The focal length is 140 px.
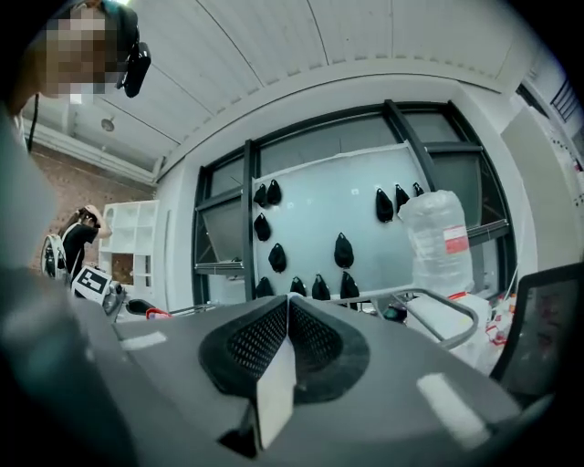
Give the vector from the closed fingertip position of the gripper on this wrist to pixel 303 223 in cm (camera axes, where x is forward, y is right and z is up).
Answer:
(106.0, 14.7, 9.5)

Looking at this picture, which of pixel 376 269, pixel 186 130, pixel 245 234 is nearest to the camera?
pixel 376 269

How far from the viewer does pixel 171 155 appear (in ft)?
5.614

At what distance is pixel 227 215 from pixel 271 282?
3.189 ft

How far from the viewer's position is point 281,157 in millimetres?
1452

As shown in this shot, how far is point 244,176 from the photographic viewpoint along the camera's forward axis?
1384mm

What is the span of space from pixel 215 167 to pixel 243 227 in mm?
1274

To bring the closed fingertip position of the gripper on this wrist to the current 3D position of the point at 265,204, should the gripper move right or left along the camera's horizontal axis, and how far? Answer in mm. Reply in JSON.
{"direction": "left", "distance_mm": 195}

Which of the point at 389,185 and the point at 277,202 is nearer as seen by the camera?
the point at 389,185

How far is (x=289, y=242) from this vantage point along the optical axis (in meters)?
1.190

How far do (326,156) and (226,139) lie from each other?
120.3cm

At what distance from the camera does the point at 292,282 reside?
43.60 inches

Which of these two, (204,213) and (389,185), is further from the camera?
(204,213)

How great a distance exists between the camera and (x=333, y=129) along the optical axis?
1.254m

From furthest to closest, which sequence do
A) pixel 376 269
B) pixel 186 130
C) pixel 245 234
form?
pixel 186 130 → pixel 245 234 → pixel 376 269

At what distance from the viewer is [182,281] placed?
4.499 ft

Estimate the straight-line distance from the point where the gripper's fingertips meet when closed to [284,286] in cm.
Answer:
112.7

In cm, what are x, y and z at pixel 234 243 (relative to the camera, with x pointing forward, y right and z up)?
(161.1, -62.8, -18.4)

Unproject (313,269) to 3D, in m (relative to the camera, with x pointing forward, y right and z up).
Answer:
(1.072, 0.212, -0.327)

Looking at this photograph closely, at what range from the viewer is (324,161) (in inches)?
46.35

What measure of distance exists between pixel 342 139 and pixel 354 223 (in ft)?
2.934

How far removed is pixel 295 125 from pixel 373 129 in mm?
832

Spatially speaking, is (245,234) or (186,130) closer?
(245,234)

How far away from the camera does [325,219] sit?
3.608 ft

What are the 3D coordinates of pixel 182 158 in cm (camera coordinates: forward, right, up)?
(167.6, -157.6, 107.2)

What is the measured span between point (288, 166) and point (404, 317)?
69.44 inches

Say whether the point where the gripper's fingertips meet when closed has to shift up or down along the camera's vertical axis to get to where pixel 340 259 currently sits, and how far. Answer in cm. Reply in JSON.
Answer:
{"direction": "down", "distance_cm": 16.5}
